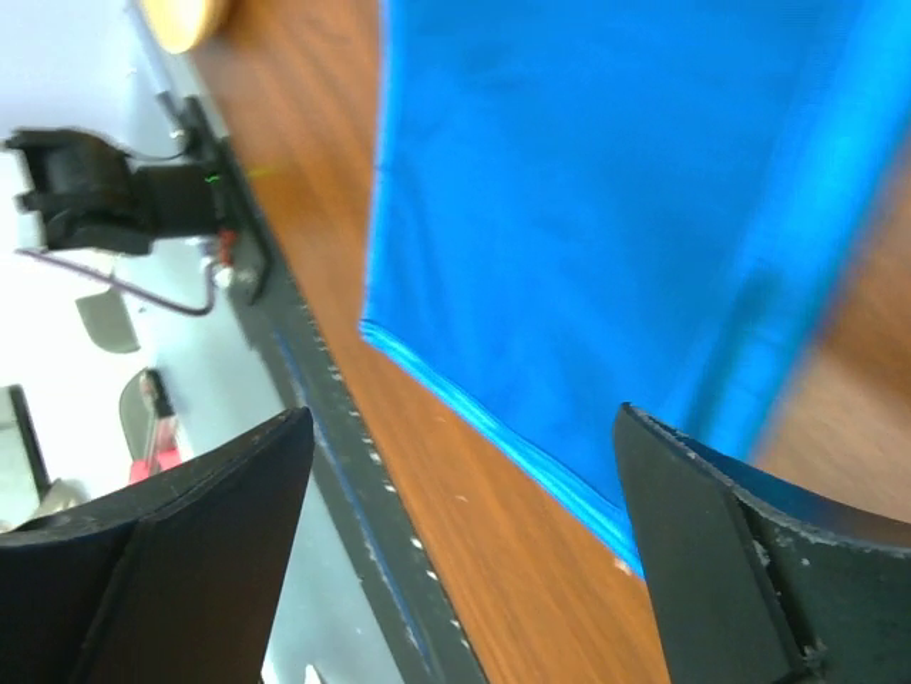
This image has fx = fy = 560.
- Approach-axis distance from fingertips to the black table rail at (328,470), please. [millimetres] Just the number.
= 138
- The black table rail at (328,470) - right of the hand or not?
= no
